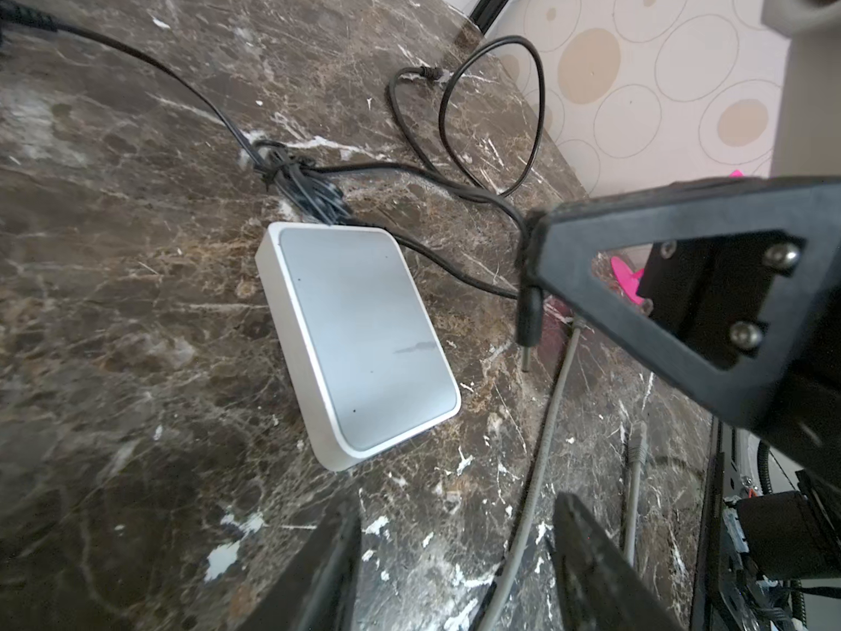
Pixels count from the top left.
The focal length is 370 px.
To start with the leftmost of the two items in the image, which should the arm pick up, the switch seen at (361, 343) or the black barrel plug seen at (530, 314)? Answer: The switch.
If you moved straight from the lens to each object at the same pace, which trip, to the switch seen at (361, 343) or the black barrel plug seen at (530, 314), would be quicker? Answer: The black barrel plug.
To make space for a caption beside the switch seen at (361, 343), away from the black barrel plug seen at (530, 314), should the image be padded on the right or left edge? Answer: Left.
